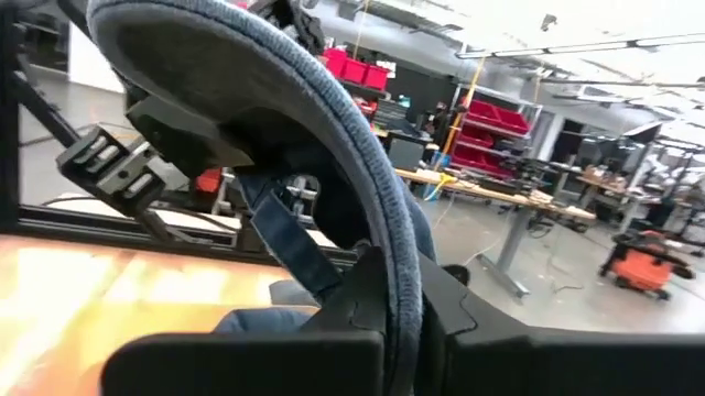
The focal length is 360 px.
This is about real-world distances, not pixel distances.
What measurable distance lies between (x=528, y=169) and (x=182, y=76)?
344.1cm

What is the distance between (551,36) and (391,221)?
5524 mm

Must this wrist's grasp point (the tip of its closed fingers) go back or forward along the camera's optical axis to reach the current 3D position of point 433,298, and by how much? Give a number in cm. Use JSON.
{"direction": "back", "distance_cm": 3.9}

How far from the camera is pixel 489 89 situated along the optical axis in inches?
207.02

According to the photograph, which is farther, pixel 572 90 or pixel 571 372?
pixel 572 90

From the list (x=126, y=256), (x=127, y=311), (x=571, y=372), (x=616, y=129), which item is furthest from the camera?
(x=616, y=129)

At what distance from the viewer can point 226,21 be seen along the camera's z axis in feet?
0.241

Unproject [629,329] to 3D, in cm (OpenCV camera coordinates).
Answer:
(215.0, 101.2, 273.5)

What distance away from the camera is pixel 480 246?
3.640 meters

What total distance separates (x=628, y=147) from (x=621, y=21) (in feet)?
5.360

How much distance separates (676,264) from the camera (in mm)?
3433

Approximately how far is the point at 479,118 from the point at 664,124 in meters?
2.387

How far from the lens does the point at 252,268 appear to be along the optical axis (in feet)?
1.996

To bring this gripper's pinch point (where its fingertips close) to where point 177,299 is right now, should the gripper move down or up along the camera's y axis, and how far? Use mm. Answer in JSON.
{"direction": "down", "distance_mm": 119}

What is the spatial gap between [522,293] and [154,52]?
3126mm

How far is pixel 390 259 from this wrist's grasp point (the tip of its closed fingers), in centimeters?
3.6

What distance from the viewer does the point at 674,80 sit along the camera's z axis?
4.463 m

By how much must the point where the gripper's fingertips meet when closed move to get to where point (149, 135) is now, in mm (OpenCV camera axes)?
(-140, -59, 113)

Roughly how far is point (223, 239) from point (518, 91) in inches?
221.38

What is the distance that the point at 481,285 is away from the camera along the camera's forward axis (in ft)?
9.311

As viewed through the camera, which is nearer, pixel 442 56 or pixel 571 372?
pixel 571 372

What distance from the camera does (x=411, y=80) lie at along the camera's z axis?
4.886m

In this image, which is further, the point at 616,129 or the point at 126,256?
the point at 616,129

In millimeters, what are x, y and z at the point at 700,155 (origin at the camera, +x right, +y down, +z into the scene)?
(4288, -551, 4351)

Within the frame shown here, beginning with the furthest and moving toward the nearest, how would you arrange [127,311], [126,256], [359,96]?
[359,96] → [126,256] → [127,311]

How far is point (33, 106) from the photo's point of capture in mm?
475

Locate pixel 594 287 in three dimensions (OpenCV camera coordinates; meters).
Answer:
(2.314, 0.845, 3.382)
